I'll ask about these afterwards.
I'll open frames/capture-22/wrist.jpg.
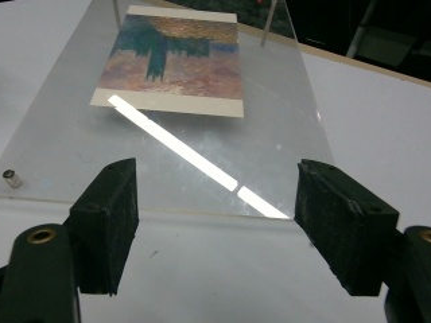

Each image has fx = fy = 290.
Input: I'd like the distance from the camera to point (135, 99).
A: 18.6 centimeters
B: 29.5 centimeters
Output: B
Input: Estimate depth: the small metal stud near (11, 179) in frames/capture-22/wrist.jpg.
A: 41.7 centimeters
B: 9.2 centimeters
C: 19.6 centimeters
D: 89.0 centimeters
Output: C
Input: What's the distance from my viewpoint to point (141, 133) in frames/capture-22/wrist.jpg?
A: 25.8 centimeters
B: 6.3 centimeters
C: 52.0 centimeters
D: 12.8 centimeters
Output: A
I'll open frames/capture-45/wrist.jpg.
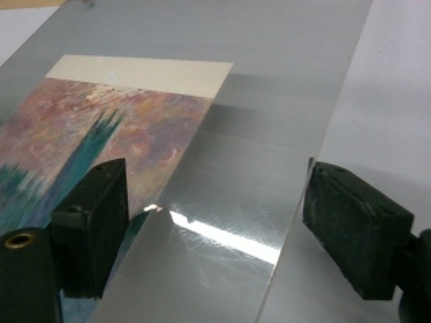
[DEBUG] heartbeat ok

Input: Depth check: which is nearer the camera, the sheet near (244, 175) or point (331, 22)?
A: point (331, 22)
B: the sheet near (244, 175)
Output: B
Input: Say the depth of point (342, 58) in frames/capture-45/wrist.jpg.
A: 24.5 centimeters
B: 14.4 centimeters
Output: B
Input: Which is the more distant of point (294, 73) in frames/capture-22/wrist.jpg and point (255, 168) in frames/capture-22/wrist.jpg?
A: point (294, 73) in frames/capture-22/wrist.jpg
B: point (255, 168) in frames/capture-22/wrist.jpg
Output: A
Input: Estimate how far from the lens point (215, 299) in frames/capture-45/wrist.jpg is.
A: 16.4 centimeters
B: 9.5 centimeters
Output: B
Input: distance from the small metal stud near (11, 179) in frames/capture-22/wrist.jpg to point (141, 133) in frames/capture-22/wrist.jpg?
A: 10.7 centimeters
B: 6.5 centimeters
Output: A
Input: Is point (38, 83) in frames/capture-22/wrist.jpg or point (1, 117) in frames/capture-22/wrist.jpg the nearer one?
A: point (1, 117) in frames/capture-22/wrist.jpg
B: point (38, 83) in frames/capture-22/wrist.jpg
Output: A
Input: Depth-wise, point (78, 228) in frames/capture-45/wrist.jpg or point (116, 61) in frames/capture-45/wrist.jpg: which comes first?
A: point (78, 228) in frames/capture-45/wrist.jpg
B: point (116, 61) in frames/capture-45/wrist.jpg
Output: A
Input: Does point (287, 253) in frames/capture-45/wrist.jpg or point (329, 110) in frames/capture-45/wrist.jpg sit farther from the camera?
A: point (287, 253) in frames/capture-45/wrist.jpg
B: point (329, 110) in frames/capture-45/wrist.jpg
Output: B
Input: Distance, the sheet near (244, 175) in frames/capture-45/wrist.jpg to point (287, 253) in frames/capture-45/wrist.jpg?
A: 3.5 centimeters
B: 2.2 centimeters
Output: A
